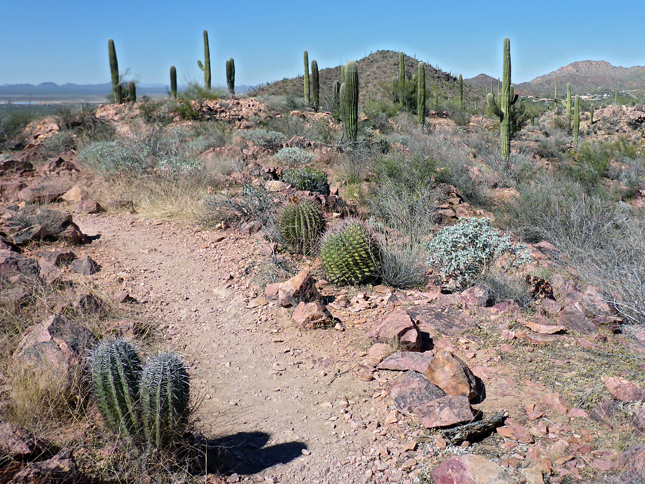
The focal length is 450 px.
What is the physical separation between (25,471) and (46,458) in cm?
33

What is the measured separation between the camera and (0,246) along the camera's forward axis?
5.52 m

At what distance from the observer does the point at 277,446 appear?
307cm

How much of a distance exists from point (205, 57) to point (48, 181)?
18128 millimetres

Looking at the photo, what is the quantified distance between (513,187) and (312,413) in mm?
10288

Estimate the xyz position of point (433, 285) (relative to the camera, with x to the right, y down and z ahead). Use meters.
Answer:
(1.38, 0.55, 5.60)

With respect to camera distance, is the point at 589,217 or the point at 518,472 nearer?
the point at 518,472

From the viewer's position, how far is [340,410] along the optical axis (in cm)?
345

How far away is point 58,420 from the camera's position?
120 inches

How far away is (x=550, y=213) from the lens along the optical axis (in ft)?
24.9

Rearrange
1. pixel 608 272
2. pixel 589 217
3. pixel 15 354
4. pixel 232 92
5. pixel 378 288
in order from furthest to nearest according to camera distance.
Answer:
pixel 232 92 > pixel 589 217 > pixel 378 288 > pixel 608 272 > pixel 15 354

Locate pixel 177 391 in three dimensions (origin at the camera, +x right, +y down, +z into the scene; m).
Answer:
(-0.84, 0.87, 2.60)

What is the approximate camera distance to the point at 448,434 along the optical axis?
302 centimetres

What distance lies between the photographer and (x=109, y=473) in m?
2.62

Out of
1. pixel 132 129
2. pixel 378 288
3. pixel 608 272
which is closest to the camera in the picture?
pixel 608 272

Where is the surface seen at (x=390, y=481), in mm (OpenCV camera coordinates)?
(415, 1468, 2746)

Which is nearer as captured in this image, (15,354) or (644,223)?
(15,354)

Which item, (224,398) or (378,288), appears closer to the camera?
(224,398)

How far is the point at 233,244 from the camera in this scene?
272 inches

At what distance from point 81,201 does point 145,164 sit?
1.68 metres

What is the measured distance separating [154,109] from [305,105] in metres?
8.09

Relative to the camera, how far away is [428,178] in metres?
9.03

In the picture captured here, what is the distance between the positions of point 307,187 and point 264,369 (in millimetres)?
4925
